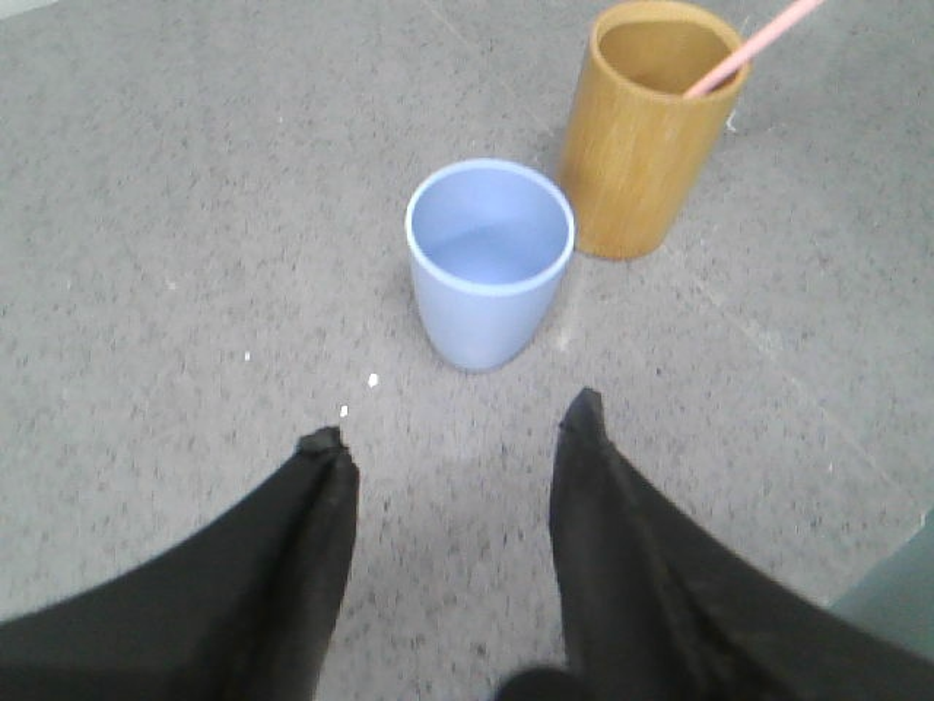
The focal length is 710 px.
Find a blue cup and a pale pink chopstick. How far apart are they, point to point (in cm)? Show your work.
Blue cup: at (488, 222), depth ≈ 38.2 cm
Pale pink chopstick: at (708, 86), depth ≈ 37.3 cm
Gap in the image plane ≈ 13.3 cm
Depth gap = 38.2 - 37.3 = 0.9 cm
Distance = sqrt(gap in the image plane^2 + depth gap^2) = sqrt(13.3^2 + 0.9^2) = 13.3 cm
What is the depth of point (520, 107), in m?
0.53
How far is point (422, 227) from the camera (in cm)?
35.2
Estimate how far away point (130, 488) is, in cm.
36.6
